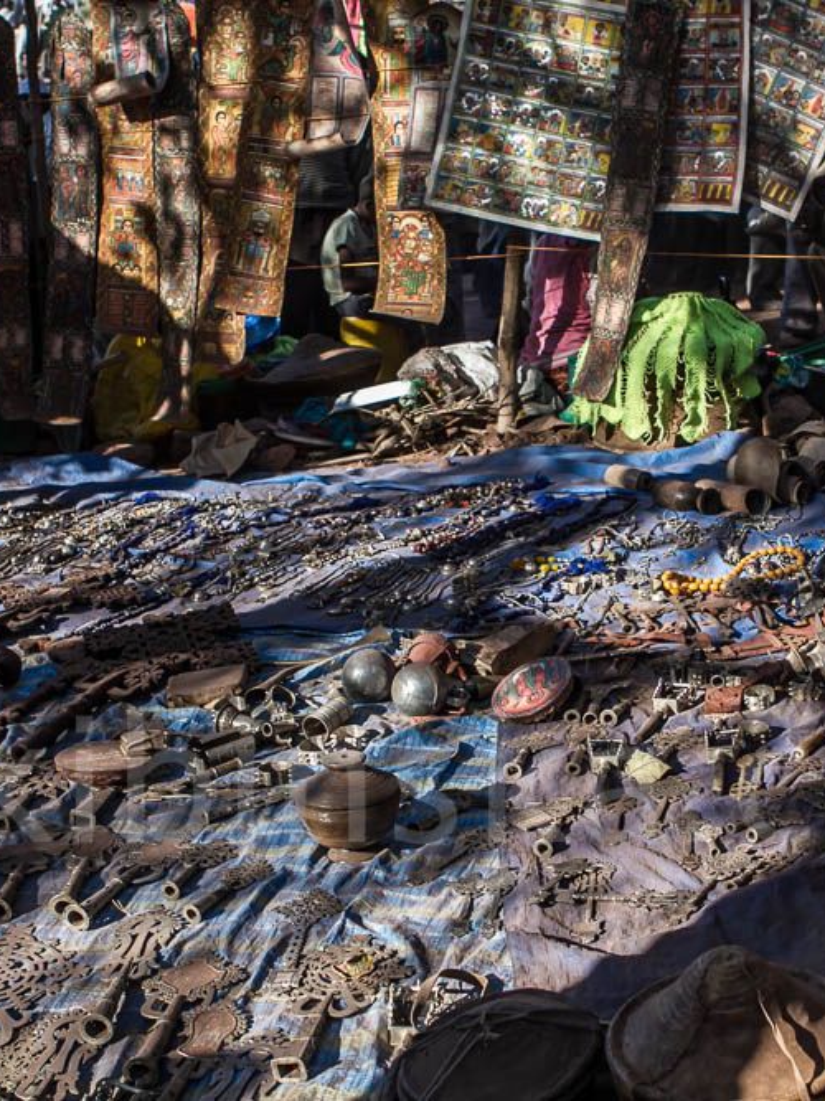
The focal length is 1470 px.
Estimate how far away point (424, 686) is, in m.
6.105
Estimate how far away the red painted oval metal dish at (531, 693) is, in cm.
608.6
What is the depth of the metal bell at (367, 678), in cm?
623.8
